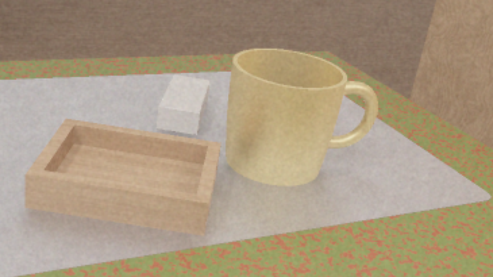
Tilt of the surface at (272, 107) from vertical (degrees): 2
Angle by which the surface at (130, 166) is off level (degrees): 0
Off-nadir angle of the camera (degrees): 66
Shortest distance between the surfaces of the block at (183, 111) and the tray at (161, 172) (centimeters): 5.8
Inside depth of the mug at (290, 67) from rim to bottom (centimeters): 7.4
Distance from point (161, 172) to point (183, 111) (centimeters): 9.0
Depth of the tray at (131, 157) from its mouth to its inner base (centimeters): 1.5
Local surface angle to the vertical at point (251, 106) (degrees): 2
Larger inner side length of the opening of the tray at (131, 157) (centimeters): 9.7
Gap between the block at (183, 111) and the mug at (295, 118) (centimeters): 3.0
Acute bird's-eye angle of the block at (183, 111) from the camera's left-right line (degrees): 86
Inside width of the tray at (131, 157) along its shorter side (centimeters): 7.3
